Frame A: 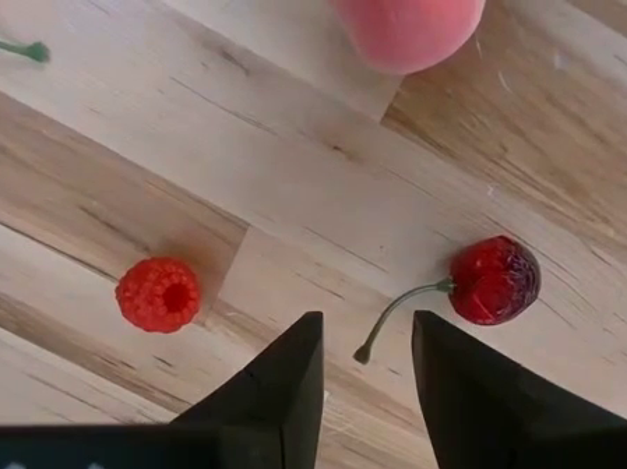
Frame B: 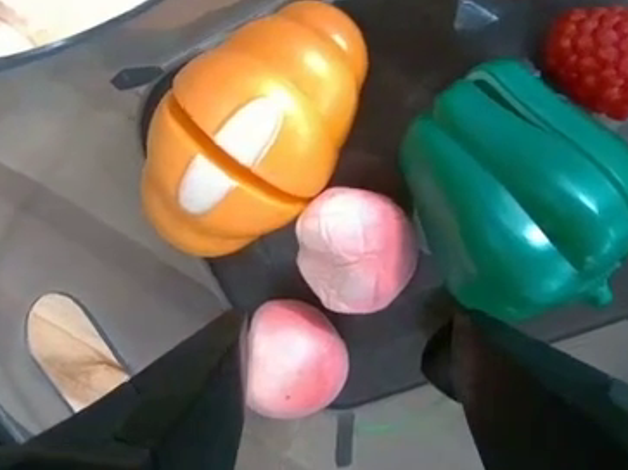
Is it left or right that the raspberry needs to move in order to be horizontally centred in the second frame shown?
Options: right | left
left
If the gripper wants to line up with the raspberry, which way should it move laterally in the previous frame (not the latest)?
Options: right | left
left
